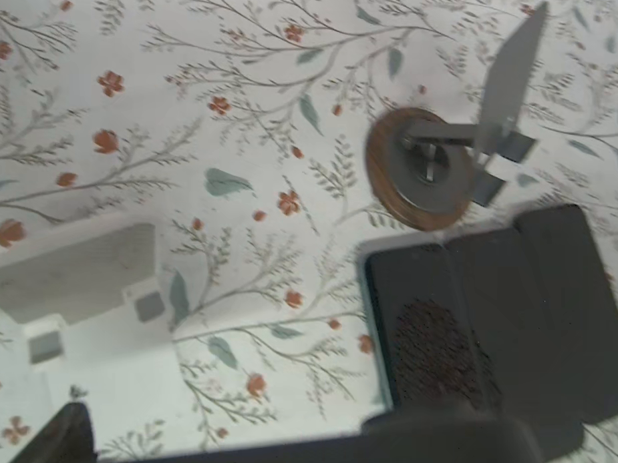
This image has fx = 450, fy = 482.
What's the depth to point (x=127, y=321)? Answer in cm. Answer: 25.2 cm.
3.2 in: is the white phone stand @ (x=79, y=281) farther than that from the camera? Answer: Yes
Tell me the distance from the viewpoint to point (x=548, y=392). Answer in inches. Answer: It's roughly 13.7 in from the lens.
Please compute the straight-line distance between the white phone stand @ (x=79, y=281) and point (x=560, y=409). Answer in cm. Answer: About 33.0 cm, straight-line.
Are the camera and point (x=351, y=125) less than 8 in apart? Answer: No
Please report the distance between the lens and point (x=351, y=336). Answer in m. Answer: Looks like 0.310 m.
